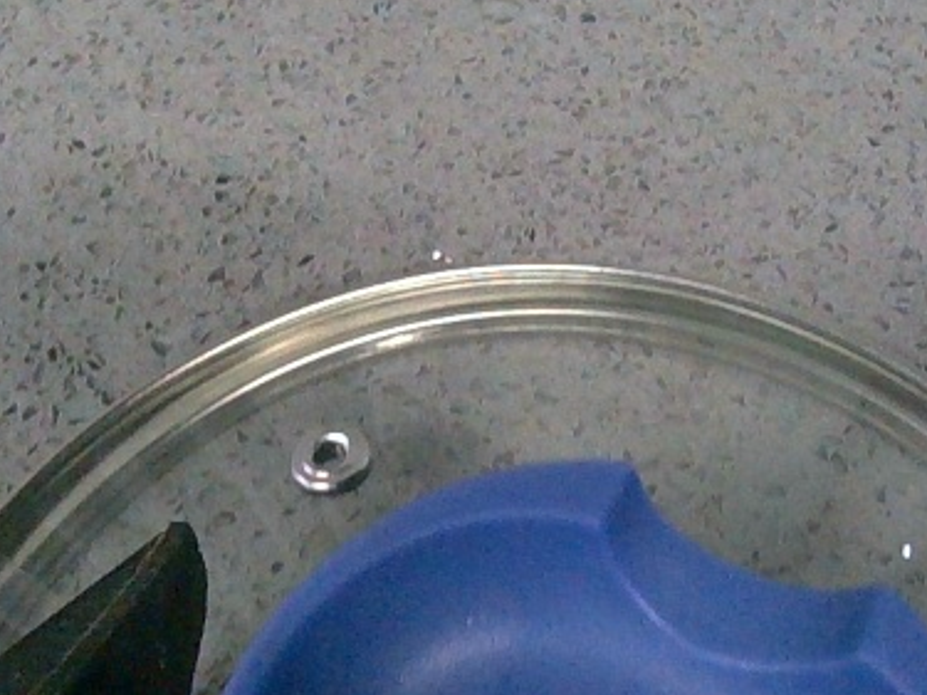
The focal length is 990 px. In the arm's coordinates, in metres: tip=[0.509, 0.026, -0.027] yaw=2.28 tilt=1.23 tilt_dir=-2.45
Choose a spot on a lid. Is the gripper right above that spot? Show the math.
Lid: at (789, 448)
Spot straight below the gripper: (585, 566)
Error right in the image ≈ 0.034 m
Error up in the image ≈ 0.032 m
Image right, in the arm's axes = (cos(yaw), sin(yaw)) = (cos(2.28), sin(2.28)) = (-0.651, 0.759)
Image up, in the arm's axes = (-sin(yaw), cos(yaw)) = (-0.759, -0.651)
Move = error right × image right + error up × image up = 0.034 × (-0.651, 0.759) + 0.032 × (-0.759, -0.651) = (-0.046, 0.005) m
Goal = tip + move = (0.509, 0.026) + (-0.046, 0.005) = (0.463, 0.031) m
Distance to move = √((-0.046)² + 0.005²) = 0.046 m
Lined up (within 0.02 m)? 0.046 ≥ 0.02, so no
